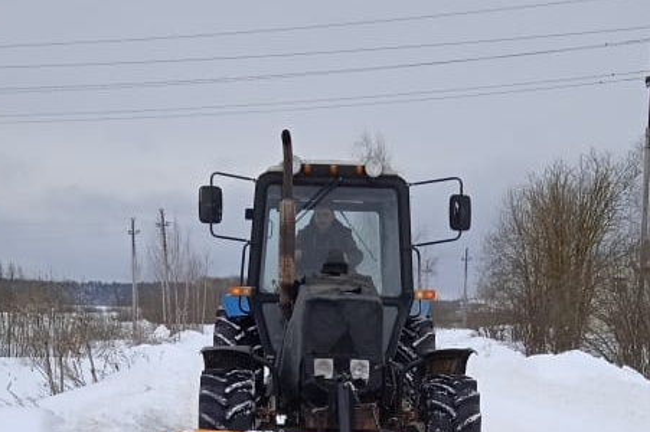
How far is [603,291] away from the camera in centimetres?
1791

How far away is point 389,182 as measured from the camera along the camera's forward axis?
215 inches

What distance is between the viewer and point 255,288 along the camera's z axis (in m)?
5.39

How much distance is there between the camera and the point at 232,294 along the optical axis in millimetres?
5475

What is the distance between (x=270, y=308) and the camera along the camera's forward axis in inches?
210

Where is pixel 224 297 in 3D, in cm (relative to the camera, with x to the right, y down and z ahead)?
(-82, 67, 573)

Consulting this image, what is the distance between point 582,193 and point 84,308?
1421 centimetres

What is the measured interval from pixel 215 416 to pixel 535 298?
1694 centimetres

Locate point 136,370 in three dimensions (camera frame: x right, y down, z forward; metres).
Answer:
(-2.94, 2.43, 11.00)

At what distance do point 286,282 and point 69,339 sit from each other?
23.3ft

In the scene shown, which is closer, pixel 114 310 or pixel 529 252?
pixel 114 310

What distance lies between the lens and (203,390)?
455 cm

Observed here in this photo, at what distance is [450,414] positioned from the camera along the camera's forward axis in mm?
4478

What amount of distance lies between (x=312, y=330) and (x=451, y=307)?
49624 mm

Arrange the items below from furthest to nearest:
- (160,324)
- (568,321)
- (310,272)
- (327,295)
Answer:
1. (160,324)
2. (568,321)
3. (310,272)
4. (327,295)

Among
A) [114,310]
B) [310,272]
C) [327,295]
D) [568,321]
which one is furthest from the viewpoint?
[568,321]

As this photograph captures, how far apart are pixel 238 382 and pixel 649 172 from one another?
17.0m

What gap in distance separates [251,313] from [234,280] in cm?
123

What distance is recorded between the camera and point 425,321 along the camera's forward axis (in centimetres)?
549

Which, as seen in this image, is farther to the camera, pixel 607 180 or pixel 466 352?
pixel 607 180

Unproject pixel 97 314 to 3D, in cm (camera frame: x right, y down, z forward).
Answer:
(-386, 169, 1206)

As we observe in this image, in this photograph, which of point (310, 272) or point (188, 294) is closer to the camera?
point (310, 272)

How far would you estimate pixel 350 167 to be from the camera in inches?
215
